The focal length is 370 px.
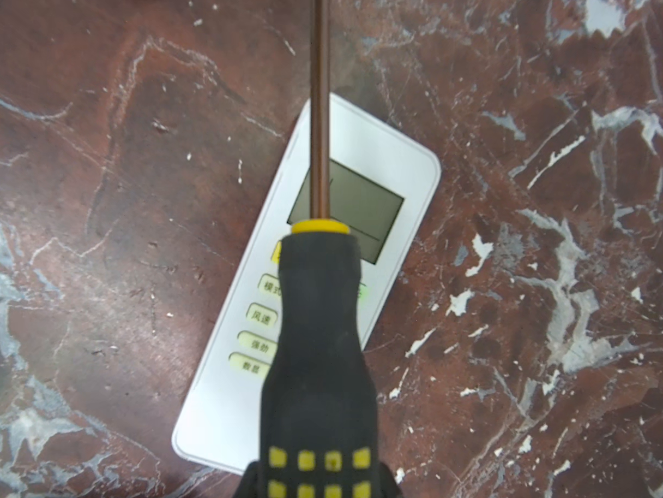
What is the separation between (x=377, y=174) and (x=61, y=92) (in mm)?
108

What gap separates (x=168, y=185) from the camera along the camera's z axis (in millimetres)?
131

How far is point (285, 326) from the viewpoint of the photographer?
68mm

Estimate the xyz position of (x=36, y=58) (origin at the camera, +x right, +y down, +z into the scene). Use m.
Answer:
(-0.096, -0.057, 0.117)

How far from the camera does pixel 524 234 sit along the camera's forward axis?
0.168 metres

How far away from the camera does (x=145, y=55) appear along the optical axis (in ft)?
0.408

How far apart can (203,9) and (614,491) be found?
0.954 ft

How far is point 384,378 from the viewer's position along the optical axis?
16.2cm

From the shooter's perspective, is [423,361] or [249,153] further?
[423,361]

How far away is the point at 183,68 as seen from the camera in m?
0.128

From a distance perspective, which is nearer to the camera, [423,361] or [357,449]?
[357,449]

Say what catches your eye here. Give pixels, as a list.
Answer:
- screwdriver (324, 362)

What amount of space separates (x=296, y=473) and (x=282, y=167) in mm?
88

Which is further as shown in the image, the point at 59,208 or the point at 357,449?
the point at 59,208

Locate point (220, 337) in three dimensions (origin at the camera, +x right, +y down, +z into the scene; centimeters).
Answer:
(-3.9, 2.9, 12.6)

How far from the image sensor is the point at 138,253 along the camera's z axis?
132mm

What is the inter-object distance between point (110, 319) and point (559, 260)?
0.192 meters

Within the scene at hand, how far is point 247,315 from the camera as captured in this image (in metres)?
0.127
